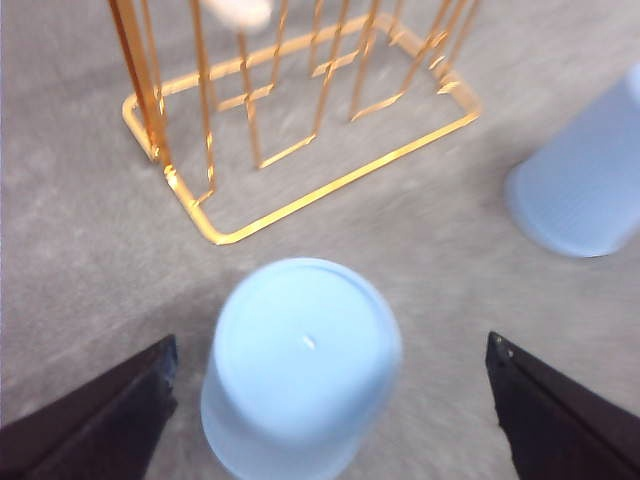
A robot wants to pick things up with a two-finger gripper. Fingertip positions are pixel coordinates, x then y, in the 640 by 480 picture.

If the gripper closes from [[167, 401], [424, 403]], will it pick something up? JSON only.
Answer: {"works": true}

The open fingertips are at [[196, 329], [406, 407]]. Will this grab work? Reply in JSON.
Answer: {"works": true}

